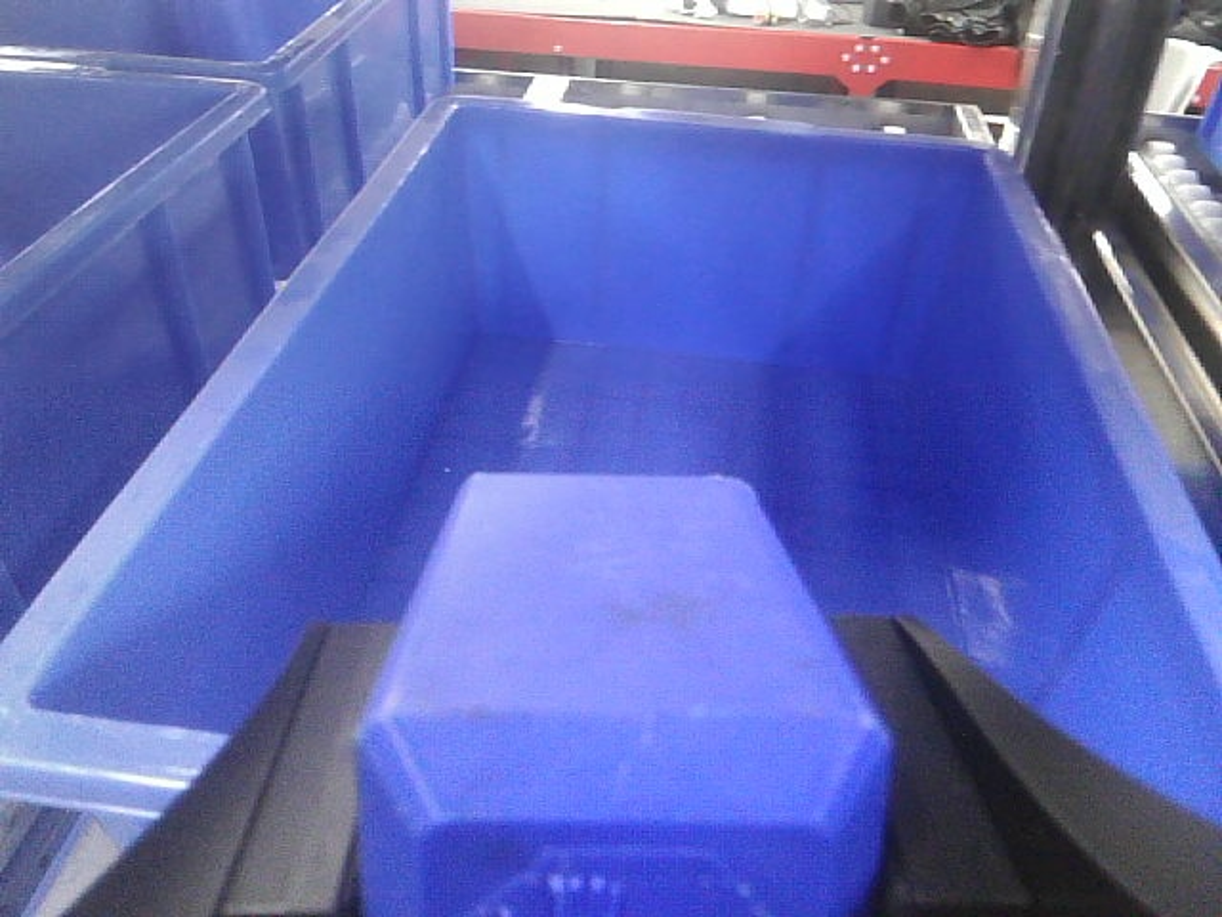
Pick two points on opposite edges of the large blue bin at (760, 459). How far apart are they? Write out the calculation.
Physical span ~ 35.2 cm
Opposite edges: (153, 455), (1168, 462)
Span in the image = sqrt((1168 - 153)**2 + (462 - 455)**2) = 1015 px
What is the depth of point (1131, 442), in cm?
34.4
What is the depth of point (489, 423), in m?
0.605
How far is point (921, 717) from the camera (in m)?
0.089
